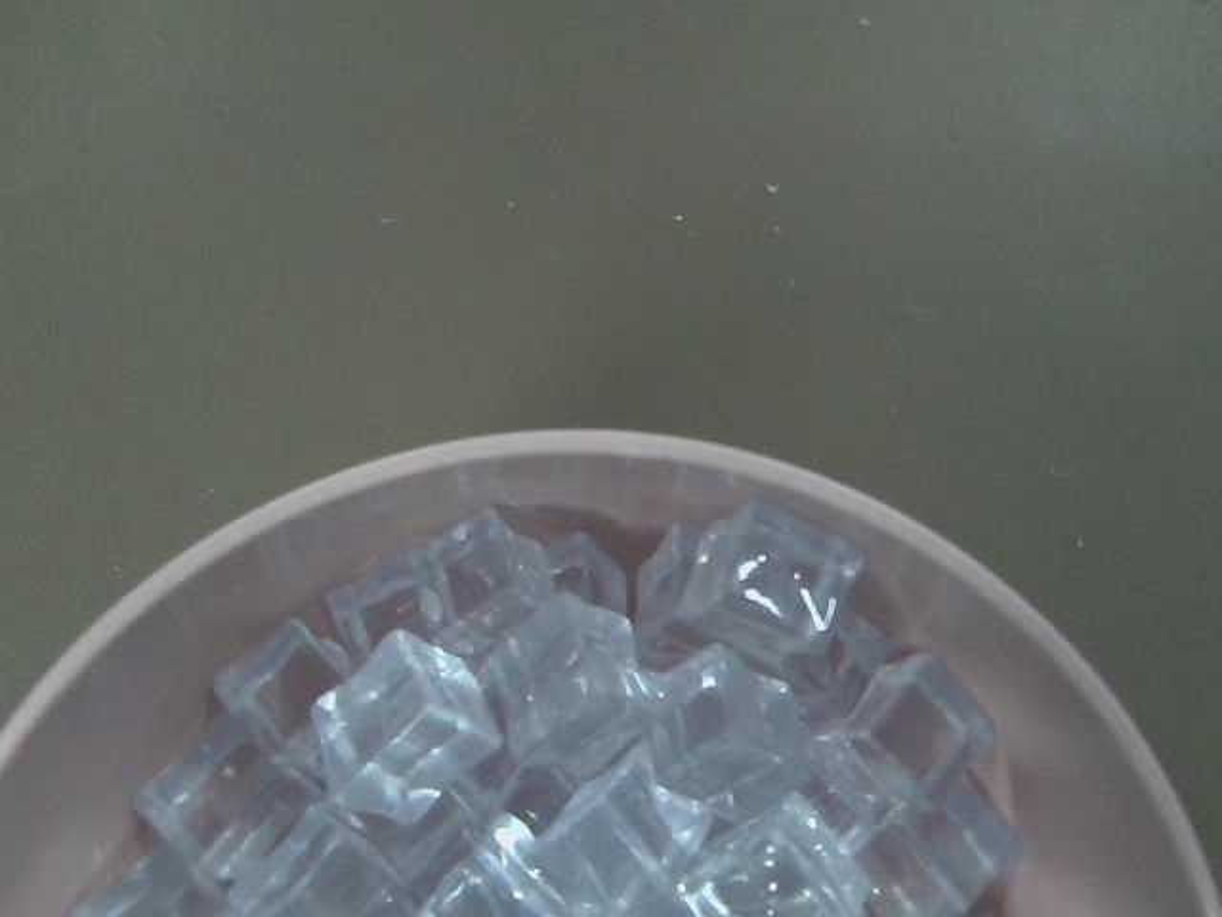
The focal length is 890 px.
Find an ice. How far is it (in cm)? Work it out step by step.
Position in the image: (405, 726)
Endpoints: (330, 788), (469, 669)
Size in the image = √((469 - 330)² + (788 - 669)²) = 183 px
Physical size ≈ 3.5 cm
Distance from the camera = focal length · physical size / size in the image = 890 · 3.5 / 183 = 17.0 cm
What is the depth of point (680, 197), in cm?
22.7
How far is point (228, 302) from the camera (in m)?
0.225
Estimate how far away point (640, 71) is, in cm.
22.7
